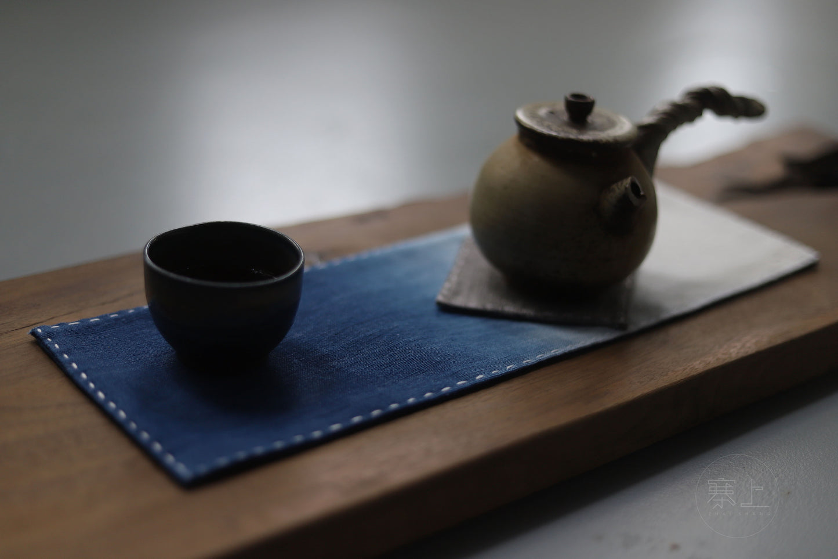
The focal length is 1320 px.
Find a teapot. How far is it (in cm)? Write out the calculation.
Position in the image: (580, 190)
Edge pixels: (487, 258), (723, 89)
Apparent size = sqrt((723 - 487)**2 + (258 - 89)**2) = 290 px
True size ~ 14.5 cm
Depth = focal length * true size / apparent size = 1320 * 14.5 / 290 = 66.0 cm
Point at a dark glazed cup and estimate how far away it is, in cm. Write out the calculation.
Position in the image: (222, 292)
Edge pixels: (147, 294), (301, 289)
Apparent size = sqrt((301 - 147)**2 + (294 - 289)**2) = 154 px
True size ~ 6.9 cm
Depth = focal length * true size / apparent size = 1320 * 6.9 / 154 = 59.1 cm
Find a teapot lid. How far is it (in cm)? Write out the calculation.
Position in the image: (573, 126)
Edge pixels: (515, 120), (636, 132)
Apparent size = sqrt((636 - 515)**2 + (132 - 120)**2) = 122 px
True size ~ 6.0 cm
Depth = focal length * true size / apparent size = 1320 * 6.0 / 122 = 64.9 cm
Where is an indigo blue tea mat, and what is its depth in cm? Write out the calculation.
Position in the image: (383, 345)
Edge pixels: (95, 404), (811, 251)
Apparent size = sqrt((811 - 95)**2 + (404 - 251)**2) = 732 px
True size ~ 34.8 cm
Depth = focal length * true size / apparent size = 1320 * 34.8 / 732 = 62.8 cm
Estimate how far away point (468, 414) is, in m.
0.593
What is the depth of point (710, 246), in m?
0.774
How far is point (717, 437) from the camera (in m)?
0.655
